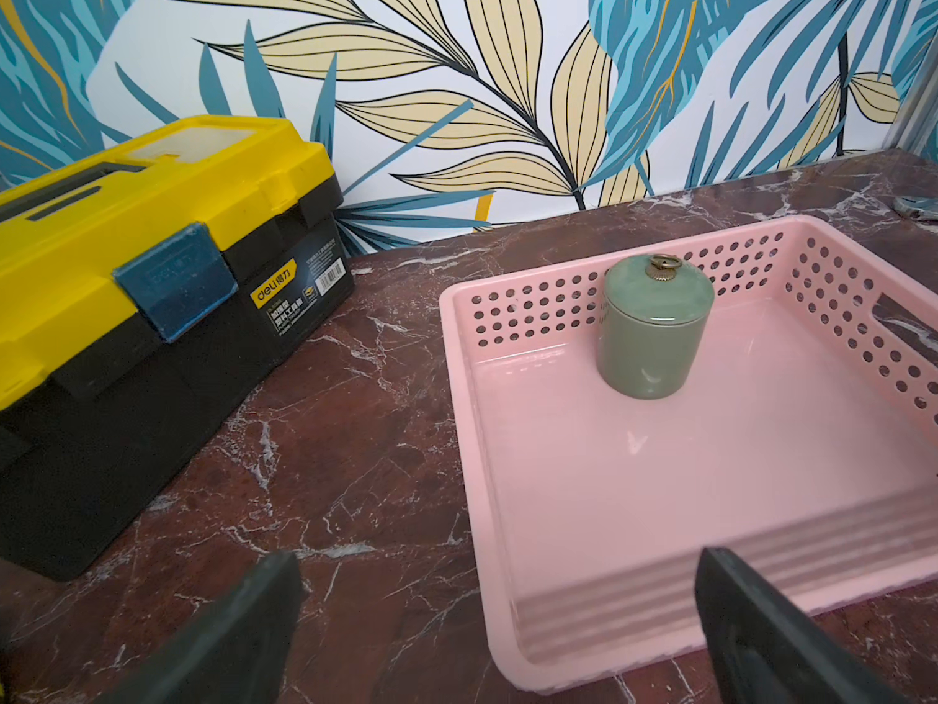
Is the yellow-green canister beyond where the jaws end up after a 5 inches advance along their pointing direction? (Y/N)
Y
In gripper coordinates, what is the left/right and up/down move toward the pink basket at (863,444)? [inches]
It's 10.6 inches right and 4.7 inches down.
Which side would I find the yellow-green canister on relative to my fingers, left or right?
right
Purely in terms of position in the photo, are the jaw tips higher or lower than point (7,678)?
The jaw tips are higher in the photo.
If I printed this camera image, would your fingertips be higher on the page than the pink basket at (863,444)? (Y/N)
N.
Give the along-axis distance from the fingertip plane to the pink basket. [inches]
Looks like 6.8 inches.
